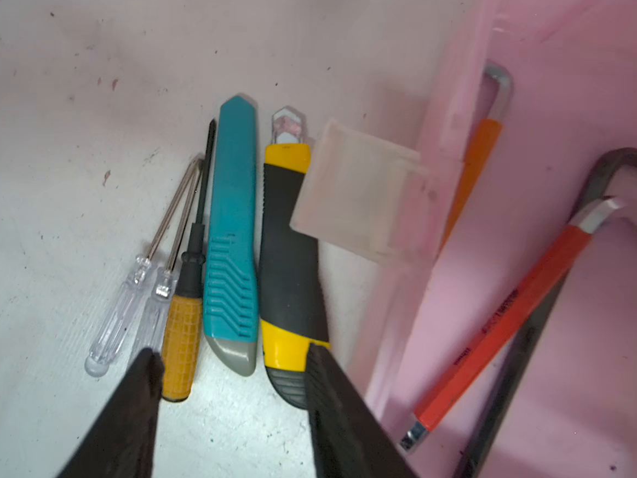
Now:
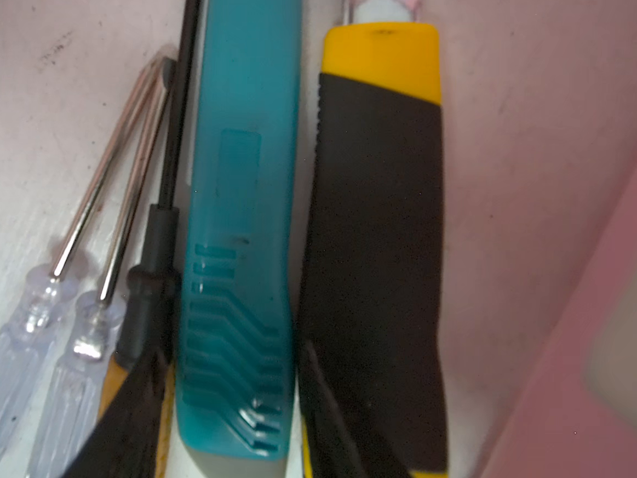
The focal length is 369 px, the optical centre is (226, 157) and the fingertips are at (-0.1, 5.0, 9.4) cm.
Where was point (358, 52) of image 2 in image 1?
[277, 154]
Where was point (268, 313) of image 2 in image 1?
[244, 269]
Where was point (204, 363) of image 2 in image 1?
[215, 295]
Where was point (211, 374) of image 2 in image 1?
[219, 300]
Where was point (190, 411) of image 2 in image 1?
[209, 319]
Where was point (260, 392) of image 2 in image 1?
[242, 308]
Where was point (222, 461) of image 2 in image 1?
[225, 344]
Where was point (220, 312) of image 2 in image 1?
[222, 270]
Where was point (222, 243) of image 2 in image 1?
[223, 237]
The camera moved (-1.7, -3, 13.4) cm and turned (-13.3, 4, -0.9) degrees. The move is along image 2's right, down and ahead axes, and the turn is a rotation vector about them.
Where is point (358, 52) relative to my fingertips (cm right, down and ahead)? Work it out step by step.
Match in image 1: (277, 154)
Lens distortion: small
With the camera's turn undone = (277, 154) rotated by (13.3, -4, 0.9) degrees = (253, 68)
Shift in x = 253 - 358 = -105 px
Pixels from centre = 253 - 226 = 27 px
Depth = (focal length × move right - pixels from centre × move ahead) / shift = (369 × (-1.7) - 27 × 13.4) / (-105) = (-627.3 - 361.8) / (-105) = -989.1 / (-105) = 9.4 cm
Right of the camera ≈ 3.4 cm
Down from the camera ≈ -2.5 cm
Offset = (right, down, depth) - fingertips = (3.4, -2.5, 9.4) - (-0.1, 5.0, 9.4) = (3.5, -7.5, 0.0) cm
Between the fingers? no
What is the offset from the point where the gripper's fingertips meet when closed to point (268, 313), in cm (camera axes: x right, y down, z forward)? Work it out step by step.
Match in image 1: (244, 269)
Lens distortion: small
With the camera's turn undone = (244, 269) rotated by (13.3, -4, 0.9) degrees = (217, 180)
Shift in y = 180 - 313 = -133 px
Pixels from centre = 180 - 157 = 23 px
Depth = (focal length × move down - pixels from centre × move ahead) / shift = (369 × (-3) - 23 × 13.4) / (-133) = (-1107 - 308.2) / (-133) = -1415.2 / (-133) = 10.6 cm
Right of the camera ≈ 1.2 cm
Down from the camera ≈ 4.2 cm
Offset = (right, down, depth) - fingertips = (1.2, 4.2, 10.6) - (-0.1, 5.0, 9.4) = (1.3, -0.8, 1.2) cm
Between the fingers? maybe
